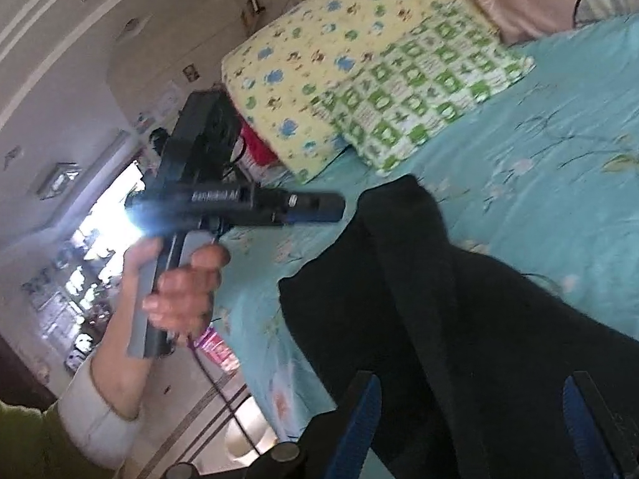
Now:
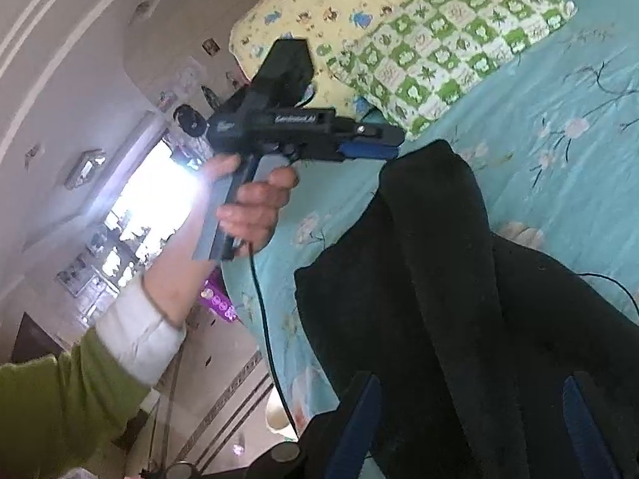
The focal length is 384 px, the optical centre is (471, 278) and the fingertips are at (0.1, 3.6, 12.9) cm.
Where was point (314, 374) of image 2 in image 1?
[296, 366]
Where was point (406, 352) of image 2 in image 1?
[380, 336]
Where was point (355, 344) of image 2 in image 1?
[336, 338]
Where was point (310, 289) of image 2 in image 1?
[292, 296]
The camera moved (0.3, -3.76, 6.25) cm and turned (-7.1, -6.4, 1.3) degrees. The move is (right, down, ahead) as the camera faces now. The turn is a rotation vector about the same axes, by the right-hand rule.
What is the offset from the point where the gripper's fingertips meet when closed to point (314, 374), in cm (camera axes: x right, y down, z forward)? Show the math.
In image 1: (296, 366)
Lens distortion: significant, but it mostly cancels in the depth
Without the rotation = (296, 366) rotated by (7.1, 6.4, -1.3) degrees = (350, 318)
Disparity in y = 318 − 374 = -56 px
Pixels from centre = 318 − 278 = 40 px
Depth = (focal length × move down − pixels from centre × move ahead) ÷ disparity = (384 × (-3.76) − 40 × 6.25) ÷ (-56) = (-1443.84 − 250) ÷ (-56) = -1693.84 ÷ (-56) = 30.2 cm
Right of the camera ≈ -13.5 cm
Down from the camera ≈ 8.2 cm
From the fingertips = (right, down, depth) − fingertips = (-13.5, 8.2, 30.2) − (0.1, 3.6, 12.9) = (-13.6, 4.6, 17.3) cm
Would the fingertips close on that exact spot? no
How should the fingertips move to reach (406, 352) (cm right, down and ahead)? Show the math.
In image 1: (380, 336)
Lens distortion: small
Without the rotation = (380, 336) rotated by (7.1, 6.4, -1.3) degrees = (426, 289)
Disparity in y = 289 − 352 = -63 px
Pixels from centre = 289 − 278 = 11 px
Depth = (focal length × move down − pixels from centre × move ahead) ÷ disparity = (384 × (-3.76) − 11 × 6.25) ÷ (-63) = (-1443.84 − 68.75) ÷ (-63) = -1512.59 ÷ (-63) = 24.0 cm
Right of the camera ≈ -4.2 cm
Down from the camera ≈ 4.7 cm
From the fingertips = (right, down, depth) − fingertips = (-4.2, 4.7, 24.0) − (0.1, 3.6, 12.9) = (-4.3, 1.1, 11.1) cm
Would the fingertips close on that exact spot? no
